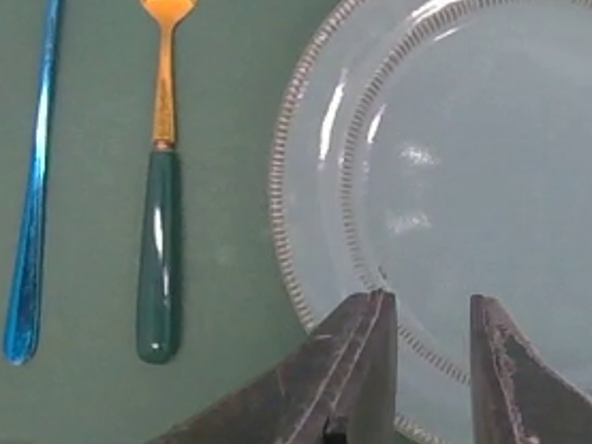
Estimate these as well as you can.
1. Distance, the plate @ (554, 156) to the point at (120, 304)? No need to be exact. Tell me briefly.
About 183mm, straight-line.
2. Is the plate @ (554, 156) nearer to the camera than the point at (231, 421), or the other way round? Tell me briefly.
The point at (231, 421) is closest.
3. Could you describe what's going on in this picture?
A pale round plate with ridged, beaded-looking edges sits on a green surface, with a gripper's two dark fingers reaching in from the bottom. To the left of the plate lie a shiny blue utensil handle and a gold utensil with a dark green handle.
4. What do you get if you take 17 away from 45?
Taking 17 away from 45 leaves 28.
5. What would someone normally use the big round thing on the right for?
Serving or holding food
